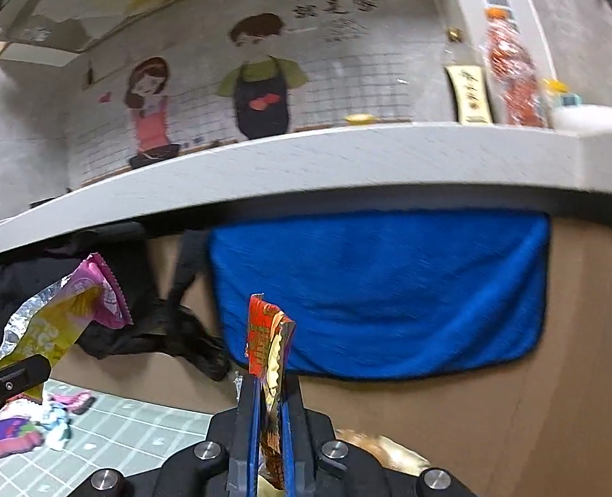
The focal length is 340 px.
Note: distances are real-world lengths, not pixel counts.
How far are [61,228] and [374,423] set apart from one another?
0.493 meters

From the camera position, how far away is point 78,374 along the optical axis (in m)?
0.475

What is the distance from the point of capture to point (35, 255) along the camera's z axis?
1.420 ft

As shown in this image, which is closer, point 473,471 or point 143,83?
point 473,471

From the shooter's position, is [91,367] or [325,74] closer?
[91,367]

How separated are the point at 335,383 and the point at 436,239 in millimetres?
193

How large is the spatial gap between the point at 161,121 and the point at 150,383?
84.8 cm

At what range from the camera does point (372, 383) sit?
1.136 ft

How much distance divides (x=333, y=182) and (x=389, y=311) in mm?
134

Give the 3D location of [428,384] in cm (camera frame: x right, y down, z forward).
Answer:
(13.9, 14.5, 33.1)

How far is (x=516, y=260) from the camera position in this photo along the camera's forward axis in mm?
280

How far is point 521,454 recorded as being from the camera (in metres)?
0.317

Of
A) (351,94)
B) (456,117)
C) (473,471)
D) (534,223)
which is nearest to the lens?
(534,223)

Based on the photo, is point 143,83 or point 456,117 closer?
point 456,117

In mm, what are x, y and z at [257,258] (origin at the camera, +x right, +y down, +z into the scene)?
(-49, 10, 339)

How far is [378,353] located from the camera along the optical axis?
329mm

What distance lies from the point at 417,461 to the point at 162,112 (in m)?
1.104

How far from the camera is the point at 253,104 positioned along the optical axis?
0.887 meters

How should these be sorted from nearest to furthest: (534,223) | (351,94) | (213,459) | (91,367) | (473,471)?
(213,459)
(534,223)
(473,471)
(91,367)
(351,94)

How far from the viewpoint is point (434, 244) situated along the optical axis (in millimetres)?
299

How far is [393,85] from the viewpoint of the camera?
796 mm

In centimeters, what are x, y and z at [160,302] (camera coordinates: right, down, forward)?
(-18.1, 6.4, 38.7)

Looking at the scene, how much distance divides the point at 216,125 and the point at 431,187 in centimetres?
79.1
